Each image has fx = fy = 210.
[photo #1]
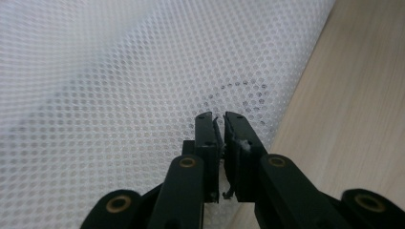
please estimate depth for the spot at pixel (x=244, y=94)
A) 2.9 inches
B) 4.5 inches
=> B)
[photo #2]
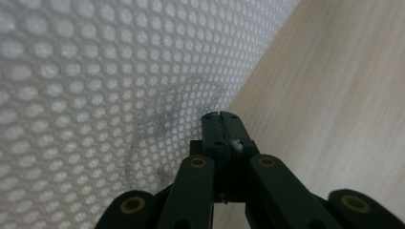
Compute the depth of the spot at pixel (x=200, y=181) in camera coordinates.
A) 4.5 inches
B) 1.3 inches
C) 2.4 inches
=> C)
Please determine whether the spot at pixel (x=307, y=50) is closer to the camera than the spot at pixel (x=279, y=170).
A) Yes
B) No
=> B)
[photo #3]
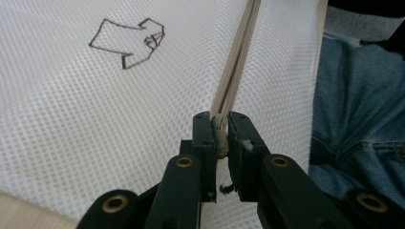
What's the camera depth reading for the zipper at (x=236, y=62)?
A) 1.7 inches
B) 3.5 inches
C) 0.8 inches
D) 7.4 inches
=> D)
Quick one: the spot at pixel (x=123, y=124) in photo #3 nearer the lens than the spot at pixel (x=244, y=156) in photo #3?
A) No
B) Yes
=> A)
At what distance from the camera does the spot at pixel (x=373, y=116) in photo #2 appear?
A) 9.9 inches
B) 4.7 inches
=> B)
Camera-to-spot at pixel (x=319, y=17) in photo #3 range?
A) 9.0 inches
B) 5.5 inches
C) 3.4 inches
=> A)
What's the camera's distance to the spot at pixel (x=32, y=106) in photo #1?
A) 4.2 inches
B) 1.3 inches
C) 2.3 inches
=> A)
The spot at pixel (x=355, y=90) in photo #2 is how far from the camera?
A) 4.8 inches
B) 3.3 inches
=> A)
